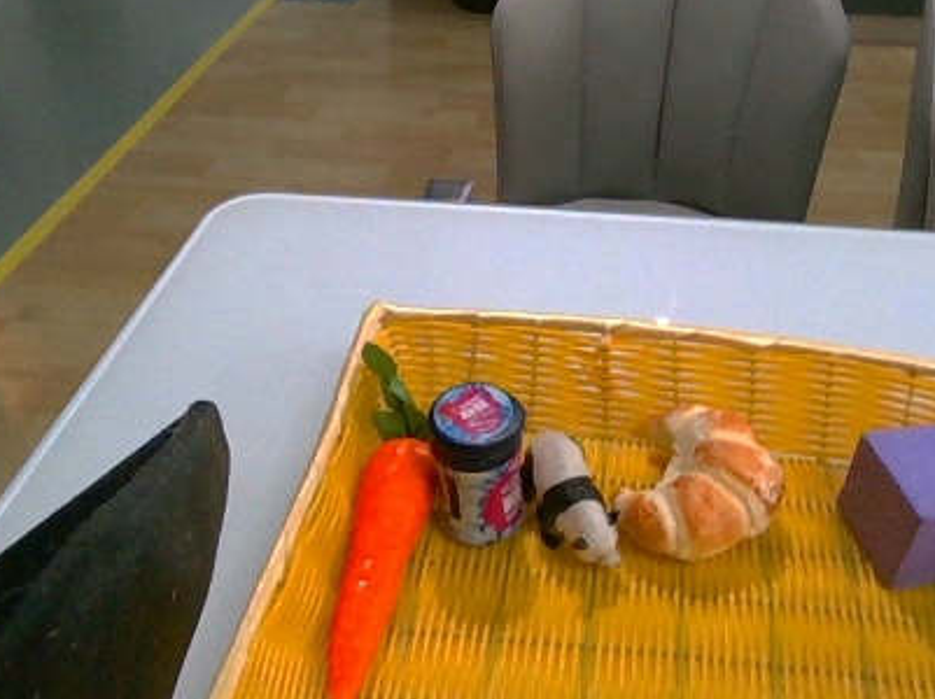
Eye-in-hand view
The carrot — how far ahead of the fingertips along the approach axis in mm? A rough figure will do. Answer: 233
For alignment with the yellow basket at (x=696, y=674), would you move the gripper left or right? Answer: right
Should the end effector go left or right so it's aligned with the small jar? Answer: left
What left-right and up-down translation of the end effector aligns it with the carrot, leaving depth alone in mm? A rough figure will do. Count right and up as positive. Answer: (-71, -294)
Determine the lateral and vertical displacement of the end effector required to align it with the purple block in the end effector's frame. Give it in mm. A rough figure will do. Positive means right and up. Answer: (190, -263)
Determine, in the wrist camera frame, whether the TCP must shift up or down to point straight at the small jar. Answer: down
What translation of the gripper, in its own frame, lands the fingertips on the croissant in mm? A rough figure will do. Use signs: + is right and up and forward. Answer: (94, -278, 275)
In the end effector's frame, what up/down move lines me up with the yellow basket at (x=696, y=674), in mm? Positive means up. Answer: -324
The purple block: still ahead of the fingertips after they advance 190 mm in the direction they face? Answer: Yes.
